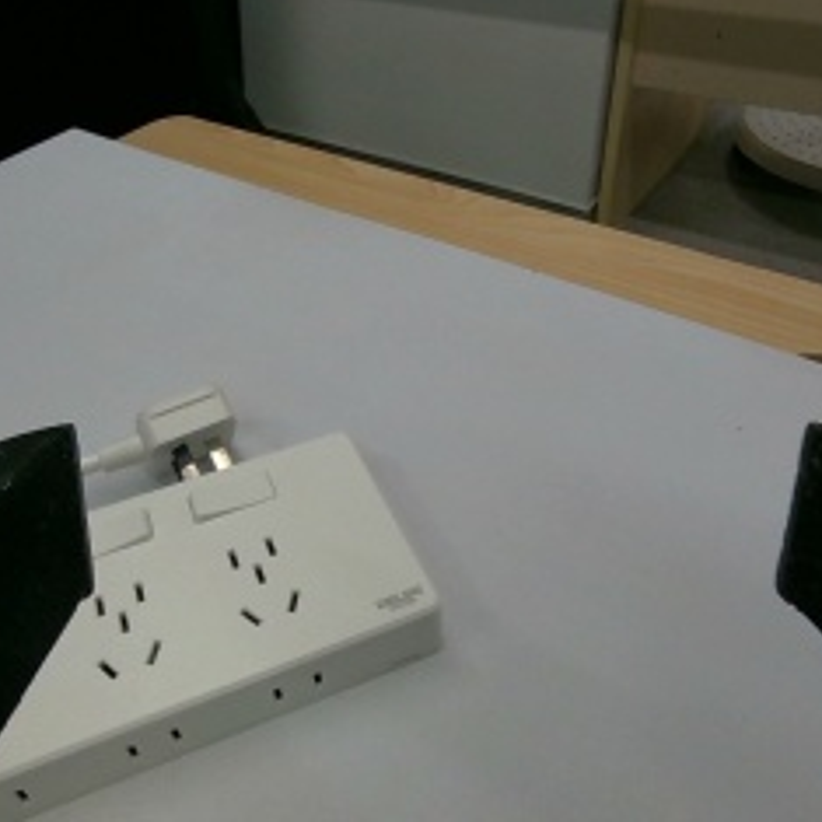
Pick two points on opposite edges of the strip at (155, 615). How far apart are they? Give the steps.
Real span ~ 8.6 cm
Edge pixels: (111, 507), (208, 744)
Span in the image = sqrt((208 - 111)**2 + (744 - 507)**2) = 256 px
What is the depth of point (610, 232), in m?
0.465
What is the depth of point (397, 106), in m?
1.549
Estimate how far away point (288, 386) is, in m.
0.347
